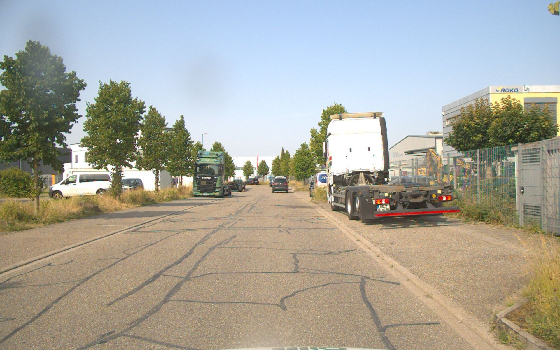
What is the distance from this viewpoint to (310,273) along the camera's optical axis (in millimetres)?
7368

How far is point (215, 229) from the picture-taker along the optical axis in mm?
13437

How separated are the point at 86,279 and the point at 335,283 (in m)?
3.74

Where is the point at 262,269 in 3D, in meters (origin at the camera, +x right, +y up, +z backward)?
(-0.35, -1.49, -7.56)

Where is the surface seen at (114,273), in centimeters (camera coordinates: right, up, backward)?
(-269, -153, -745)

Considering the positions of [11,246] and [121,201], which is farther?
[121,201]

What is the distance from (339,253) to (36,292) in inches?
204

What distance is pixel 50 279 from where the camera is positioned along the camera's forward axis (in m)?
7.21

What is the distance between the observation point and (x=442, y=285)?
639 centimetres

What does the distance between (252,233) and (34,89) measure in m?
8.76

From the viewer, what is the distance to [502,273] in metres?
6.86

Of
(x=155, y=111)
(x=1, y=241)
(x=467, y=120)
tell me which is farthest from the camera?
(x=155, y=111)

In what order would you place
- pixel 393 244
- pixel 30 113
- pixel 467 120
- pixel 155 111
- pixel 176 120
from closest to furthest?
pixel 393 244 → pixel 30 113 → pixel 467 120 → pixel 155 111 → pixel 176 120

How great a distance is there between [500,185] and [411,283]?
41.4ft

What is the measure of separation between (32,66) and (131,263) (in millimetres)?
9488

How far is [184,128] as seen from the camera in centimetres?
3931

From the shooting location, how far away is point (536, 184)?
11354mm

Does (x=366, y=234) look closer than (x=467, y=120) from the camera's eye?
Yes

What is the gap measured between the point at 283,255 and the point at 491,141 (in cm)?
1094

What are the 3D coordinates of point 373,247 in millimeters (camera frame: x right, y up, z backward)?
(1858, -1496, -9830)

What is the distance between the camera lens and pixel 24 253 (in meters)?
9.53

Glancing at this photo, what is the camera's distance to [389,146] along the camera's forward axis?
783 inches

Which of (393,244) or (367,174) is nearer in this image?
(393,244)
